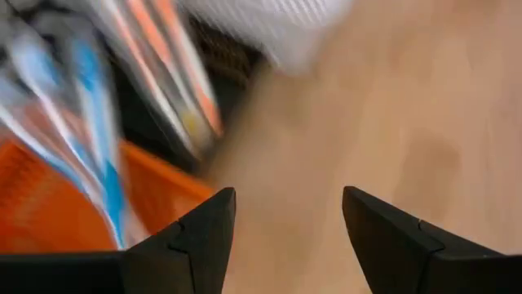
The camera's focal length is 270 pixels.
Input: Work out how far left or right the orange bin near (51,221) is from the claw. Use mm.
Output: 184 mm to the left
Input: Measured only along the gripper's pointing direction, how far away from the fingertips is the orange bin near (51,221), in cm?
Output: roughly 8.4 cm
